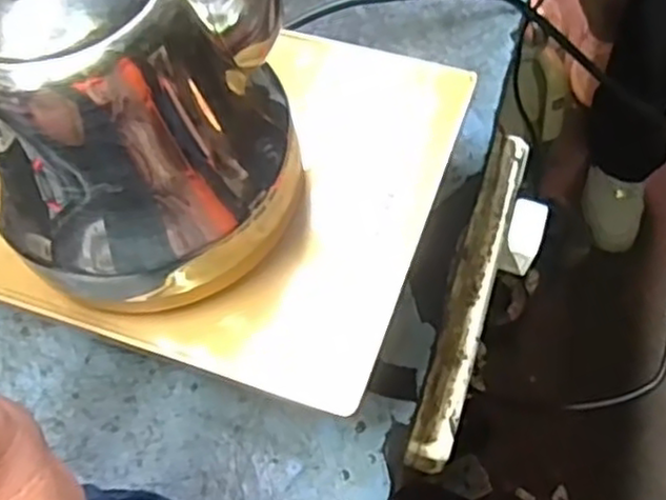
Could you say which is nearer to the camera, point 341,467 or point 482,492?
point 341,467

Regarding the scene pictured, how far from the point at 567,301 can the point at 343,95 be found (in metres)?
0.94

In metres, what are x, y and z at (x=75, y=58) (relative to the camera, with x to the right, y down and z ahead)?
(-0.091, -0.068, 0.267)

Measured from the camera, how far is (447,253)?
0.42m

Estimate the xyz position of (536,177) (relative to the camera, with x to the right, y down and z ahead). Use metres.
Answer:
(0.392, -0.140, 1.397)

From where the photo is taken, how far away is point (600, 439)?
3.737 ft

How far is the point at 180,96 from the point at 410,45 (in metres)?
0.23

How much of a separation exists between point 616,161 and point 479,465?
59.7 centimetres

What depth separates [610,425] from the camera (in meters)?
1.15

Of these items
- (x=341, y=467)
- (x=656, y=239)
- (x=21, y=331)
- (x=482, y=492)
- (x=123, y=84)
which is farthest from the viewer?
(x=656, y=239)

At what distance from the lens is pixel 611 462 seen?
1.13 meters

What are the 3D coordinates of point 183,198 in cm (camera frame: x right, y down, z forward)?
(-6.4, -2.3, 32.7)

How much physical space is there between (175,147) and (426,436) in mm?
201

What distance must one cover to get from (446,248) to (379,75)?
0.11 m

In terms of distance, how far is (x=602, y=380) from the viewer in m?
1.22

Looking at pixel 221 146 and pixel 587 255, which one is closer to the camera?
pixel 221 146

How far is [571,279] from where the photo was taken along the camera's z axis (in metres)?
1.26

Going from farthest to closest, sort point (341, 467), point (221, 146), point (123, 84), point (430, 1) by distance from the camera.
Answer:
point (430, 1) > point (341, 467) > point (221, 146) > point (123, 84)

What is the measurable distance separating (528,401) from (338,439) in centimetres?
87.7

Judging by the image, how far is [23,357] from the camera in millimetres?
406

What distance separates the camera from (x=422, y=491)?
72.6 cm

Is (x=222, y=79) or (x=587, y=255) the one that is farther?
(x=587, y=255)

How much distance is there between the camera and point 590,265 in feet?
4.22
